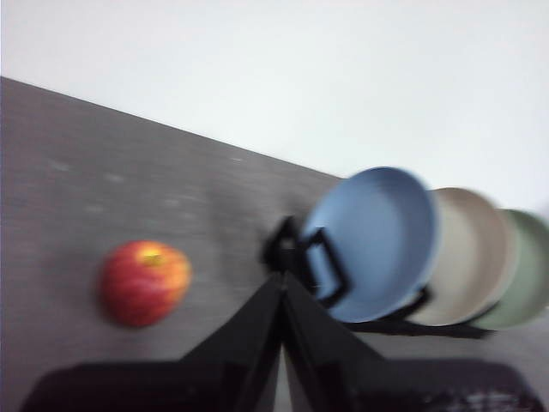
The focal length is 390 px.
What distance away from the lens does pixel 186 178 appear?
613 mm

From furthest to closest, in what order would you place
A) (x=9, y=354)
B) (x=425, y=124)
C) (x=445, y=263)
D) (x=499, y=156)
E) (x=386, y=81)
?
(x=499, y=156) > (x=425, y=124) > (x=386, y=81) > (x=445, y=263) > (x=9, y=354)

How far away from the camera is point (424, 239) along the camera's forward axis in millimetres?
450

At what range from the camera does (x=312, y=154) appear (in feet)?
2.716

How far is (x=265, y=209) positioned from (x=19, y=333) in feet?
1.290

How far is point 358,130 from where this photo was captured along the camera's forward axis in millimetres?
816

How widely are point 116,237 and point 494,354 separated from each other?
590mm

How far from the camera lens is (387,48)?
2.336ft

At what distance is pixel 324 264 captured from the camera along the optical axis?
0.532 meters

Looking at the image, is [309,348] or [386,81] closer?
[309,348]

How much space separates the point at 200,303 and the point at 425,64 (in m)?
0.619

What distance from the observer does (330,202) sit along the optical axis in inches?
21.78

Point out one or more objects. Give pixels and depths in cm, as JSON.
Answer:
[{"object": "blue plate", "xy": [374, 240], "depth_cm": 50.7}, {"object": "apple", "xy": [143, 281], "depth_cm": 35.1}]

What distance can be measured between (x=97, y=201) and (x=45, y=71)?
264 mm

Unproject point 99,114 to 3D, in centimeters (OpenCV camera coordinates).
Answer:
(-29.7, -15.0, 64.0)

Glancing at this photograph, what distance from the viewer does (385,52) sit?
28.21 inches

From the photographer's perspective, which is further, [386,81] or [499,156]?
[499,156]

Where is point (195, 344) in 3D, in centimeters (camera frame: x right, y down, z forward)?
(-8.6, 13.8, 39.0)
